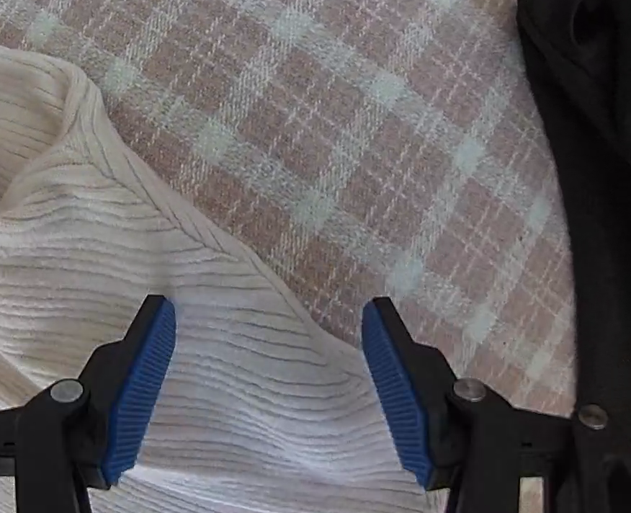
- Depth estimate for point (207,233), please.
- 130 mm.
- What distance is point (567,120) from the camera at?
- 165 mm.
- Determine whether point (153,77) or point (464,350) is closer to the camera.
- Point (153,77).
